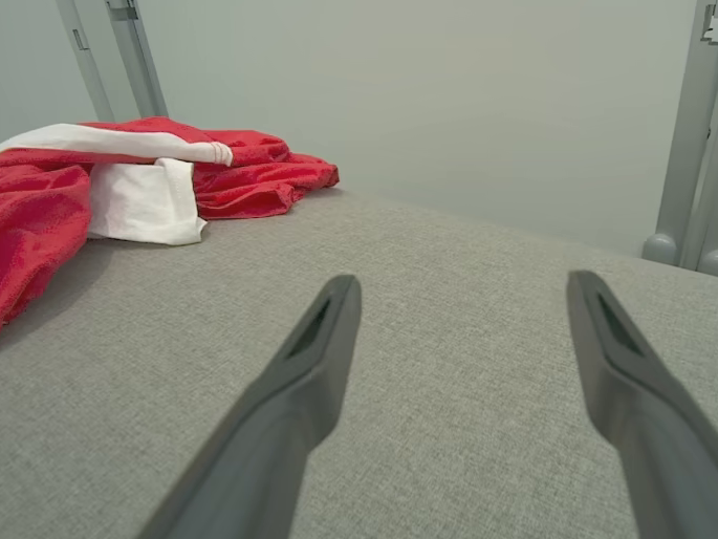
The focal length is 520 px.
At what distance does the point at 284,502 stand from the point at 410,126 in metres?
0.728

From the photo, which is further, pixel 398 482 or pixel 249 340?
pixel 249 340

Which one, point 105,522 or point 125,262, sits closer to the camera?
point 105,522

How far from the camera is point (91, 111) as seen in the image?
1.028 metres

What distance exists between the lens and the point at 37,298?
0.365m

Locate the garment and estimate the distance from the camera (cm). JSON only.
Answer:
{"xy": [6, 218], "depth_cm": 32.9}

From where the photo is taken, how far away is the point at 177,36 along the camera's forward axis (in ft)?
3.237

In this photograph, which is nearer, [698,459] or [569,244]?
[698,459]

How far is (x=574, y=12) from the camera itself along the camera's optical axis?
537 millimetres

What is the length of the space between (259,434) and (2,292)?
0.308 metres

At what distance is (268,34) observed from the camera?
0.848 metres

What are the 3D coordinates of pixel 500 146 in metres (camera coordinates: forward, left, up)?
(0.676, -0.191, 0.167)

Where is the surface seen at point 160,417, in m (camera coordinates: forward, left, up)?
(0.254, 0.088, -0.067)

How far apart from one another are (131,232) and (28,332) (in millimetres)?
100

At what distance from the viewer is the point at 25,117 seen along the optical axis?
96.1cm

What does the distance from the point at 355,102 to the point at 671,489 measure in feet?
2.605

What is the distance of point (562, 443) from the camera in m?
0.204

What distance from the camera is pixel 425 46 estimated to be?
2.225 ft
